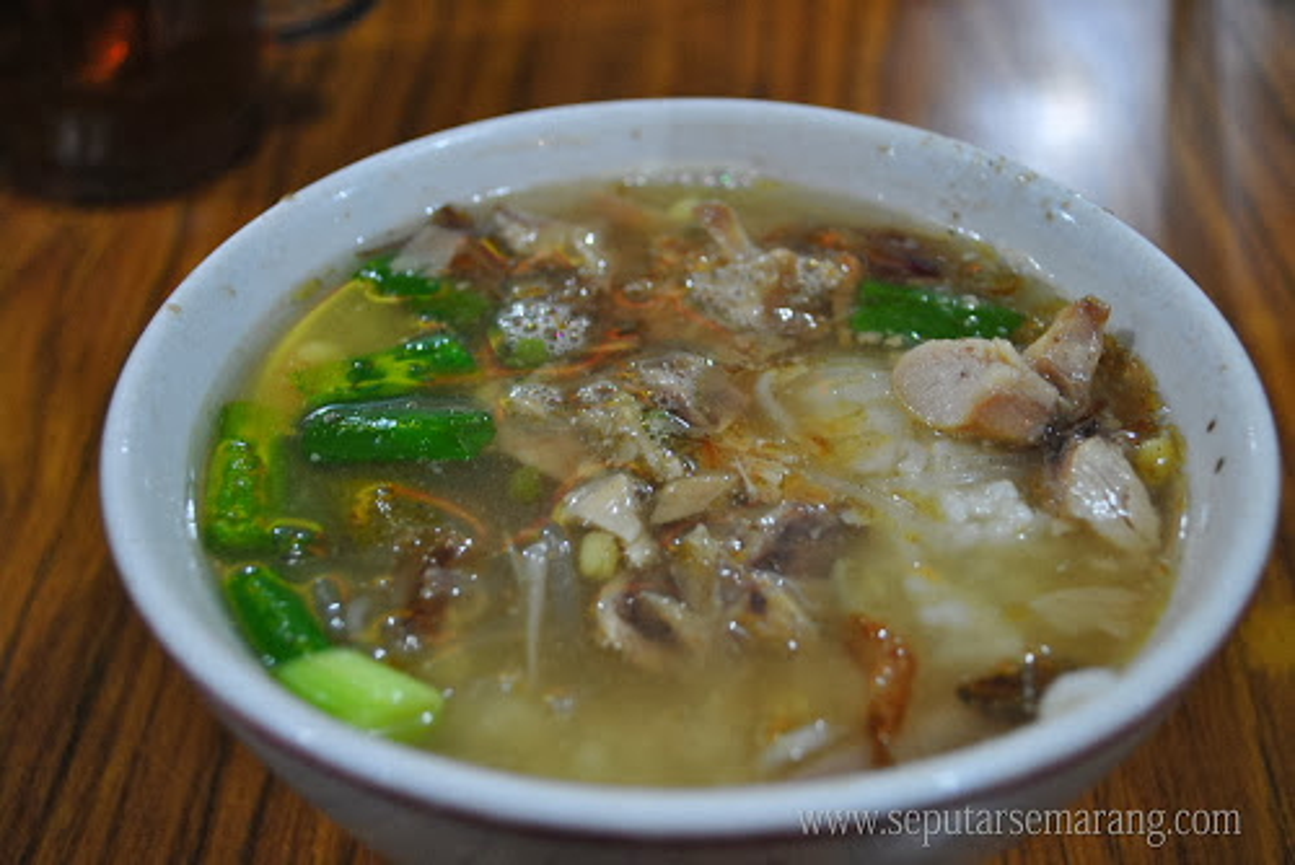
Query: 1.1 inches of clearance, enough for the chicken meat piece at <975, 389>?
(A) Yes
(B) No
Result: A
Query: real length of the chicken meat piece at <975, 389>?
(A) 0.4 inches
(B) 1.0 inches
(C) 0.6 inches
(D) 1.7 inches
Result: B
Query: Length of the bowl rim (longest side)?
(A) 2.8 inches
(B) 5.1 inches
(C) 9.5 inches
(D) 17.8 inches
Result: B
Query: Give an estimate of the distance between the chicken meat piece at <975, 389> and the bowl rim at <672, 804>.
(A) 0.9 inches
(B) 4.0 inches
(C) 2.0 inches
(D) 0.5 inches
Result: B
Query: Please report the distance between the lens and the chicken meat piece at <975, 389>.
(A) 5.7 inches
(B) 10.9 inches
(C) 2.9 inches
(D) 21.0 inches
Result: B
